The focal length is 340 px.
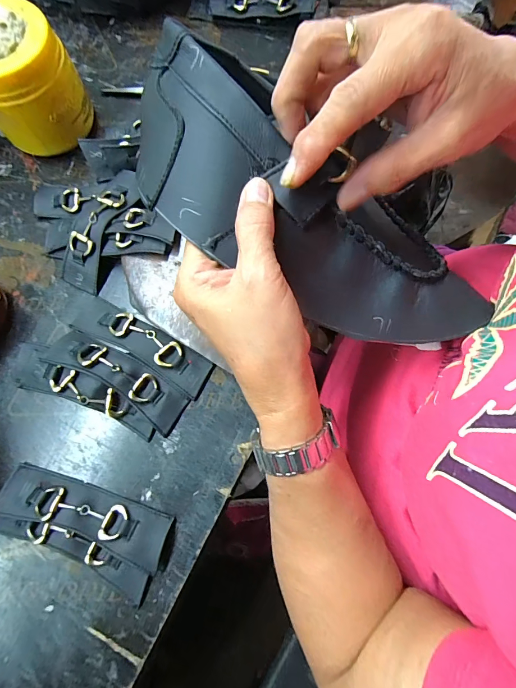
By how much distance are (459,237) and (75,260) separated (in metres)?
0.735

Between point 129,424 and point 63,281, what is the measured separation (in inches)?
6.17

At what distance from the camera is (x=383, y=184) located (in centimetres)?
18.8

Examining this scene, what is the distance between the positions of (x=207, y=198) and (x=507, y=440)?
191 millimetres

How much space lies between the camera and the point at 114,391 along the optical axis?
29.4 centimetres

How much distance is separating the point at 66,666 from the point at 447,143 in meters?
0.429

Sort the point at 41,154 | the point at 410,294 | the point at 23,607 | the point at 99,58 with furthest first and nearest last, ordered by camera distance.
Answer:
the point at 99,58
the point at 41,154
the point at 23,607
the point at 410,294

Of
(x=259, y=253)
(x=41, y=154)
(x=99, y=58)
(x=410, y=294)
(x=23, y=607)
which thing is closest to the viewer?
(x=259, y=253)

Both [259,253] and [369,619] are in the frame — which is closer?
[259,253]

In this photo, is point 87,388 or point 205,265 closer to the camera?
point 205,265

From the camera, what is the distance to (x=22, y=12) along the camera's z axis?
0.290 meters

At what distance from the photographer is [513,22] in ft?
4.006

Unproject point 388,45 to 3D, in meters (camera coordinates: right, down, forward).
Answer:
(0.059, -0.136, 0.155)

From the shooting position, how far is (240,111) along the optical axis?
0.612ft

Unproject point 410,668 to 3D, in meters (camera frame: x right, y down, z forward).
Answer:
(0.078, 0.165, 0.179)

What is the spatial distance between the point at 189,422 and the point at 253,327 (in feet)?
0.520

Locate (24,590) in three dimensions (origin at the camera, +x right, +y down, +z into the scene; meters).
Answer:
(-0.184, 0.194, 0.273)

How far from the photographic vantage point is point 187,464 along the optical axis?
0.293 metres

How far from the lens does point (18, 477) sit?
11.30 inches

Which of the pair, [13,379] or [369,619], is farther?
[13,379]

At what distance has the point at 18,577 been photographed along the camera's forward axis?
0.903 ft

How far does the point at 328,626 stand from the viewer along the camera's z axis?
211mm

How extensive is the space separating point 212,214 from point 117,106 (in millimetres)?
302
